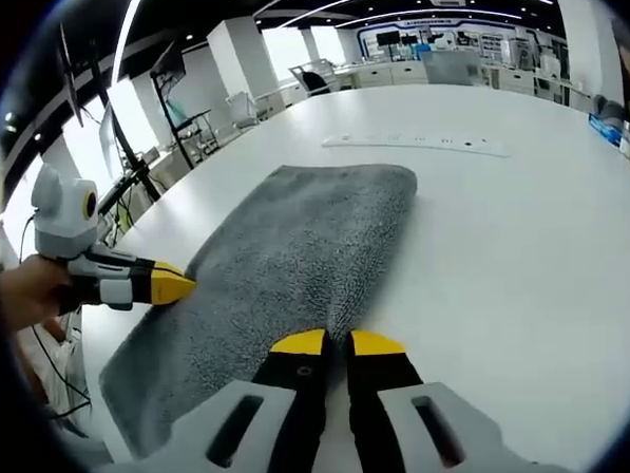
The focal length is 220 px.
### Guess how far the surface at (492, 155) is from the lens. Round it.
20 centimetres or so.

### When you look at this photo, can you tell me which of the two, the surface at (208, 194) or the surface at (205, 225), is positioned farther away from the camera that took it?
Farther: the surface at (208, 194)

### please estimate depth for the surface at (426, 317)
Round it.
The depth is 11 centimetres.

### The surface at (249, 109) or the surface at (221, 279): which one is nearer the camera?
Closer: the surface at (221, 279)

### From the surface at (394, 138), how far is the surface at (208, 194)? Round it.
The distance is about 33 centimetres.

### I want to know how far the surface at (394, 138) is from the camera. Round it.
It's roughly 30 centimetres from the lens.

